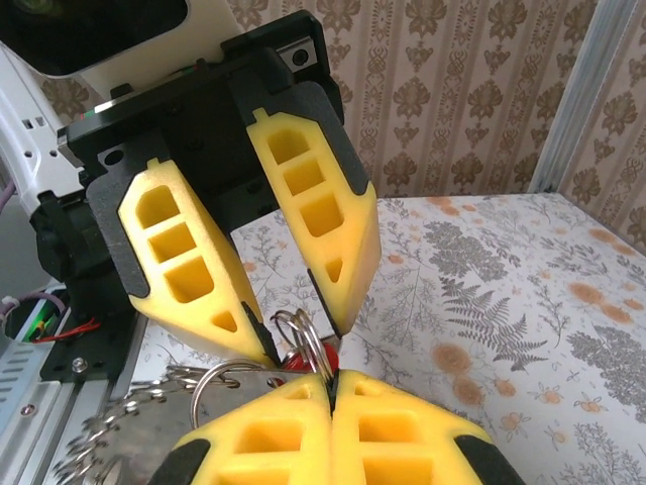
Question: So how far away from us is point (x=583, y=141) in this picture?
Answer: ~0.741 metres.

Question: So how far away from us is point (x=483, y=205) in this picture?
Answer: ~0.703 metres.

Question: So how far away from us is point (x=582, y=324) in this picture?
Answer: ~0.464 metres.

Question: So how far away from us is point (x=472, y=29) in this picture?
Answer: ~0.644 metres.

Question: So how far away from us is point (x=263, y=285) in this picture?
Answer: ~0.496 metres.

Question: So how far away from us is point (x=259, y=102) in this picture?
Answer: ~0.121 metres.

